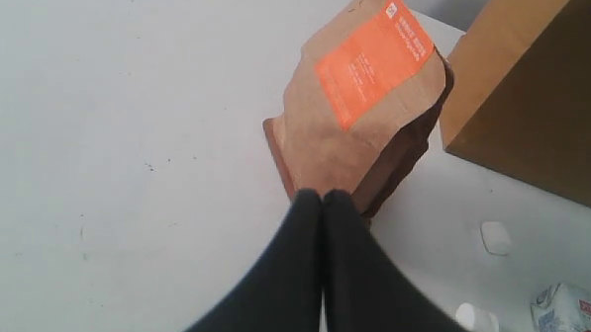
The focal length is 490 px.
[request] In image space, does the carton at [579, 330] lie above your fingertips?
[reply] no
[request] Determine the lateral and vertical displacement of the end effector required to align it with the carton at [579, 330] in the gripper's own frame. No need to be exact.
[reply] right by 20 cm, down by 22 cm
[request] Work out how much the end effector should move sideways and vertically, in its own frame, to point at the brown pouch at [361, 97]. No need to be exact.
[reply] right by 3 cm, down by 5 cm
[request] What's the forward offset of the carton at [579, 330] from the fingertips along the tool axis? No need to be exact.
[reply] roughly 18 cm
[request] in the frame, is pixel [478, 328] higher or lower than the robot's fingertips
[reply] lower
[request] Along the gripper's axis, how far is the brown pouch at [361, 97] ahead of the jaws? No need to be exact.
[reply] roughly 22 cm
